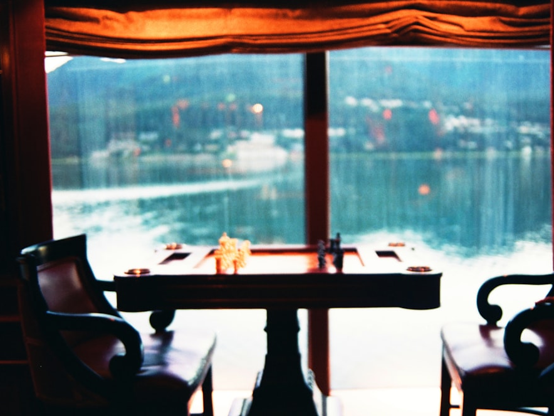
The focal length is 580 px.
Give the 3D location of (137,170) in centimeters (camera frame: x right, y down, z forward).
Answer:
(-84, -22, 353)

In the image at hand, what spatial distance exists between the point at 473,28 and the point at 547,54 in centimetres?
63

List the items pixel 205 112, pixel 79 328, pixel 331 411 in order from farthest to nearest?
pixel 205 112 > pixel 331 411 > pixel 79 328

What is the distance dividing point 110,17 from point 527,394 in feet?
8.91

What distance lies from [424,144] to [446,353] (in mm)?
1363

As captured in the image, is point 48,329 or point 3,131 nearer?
point 48,329

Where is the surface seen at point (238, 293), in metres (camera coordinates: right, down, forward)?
(-0.16, 0.35, 2.39)

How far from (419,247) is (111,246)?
190 cm

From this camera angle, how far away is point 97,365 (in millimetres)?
2401

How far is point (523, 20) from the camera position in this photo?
3.14 metres

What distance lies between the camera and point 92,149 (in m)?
3.51

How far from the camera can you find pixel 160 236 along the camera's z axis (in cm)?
359

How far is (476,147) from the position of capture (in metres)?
3.52

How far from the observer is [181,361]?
2455 millimetres

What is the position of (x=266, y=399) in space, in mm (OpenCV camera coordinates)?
(-47, 870, 2650)

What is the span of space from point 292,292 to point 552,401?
3.66 feet

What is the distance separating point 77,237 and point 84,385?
848 millimetres

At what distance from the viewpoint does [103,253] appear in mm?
3586

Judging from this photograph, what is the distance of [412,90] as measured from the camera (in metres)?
3.49

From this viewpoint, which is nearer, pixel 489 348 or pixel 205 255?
pixel 489 348

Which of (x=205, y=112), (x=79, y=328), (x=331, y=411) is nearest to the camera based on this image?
(x=79, y=328)

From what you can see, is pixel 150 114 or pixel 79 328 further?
pixel 150 114

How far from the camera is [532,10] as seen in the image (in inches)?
124
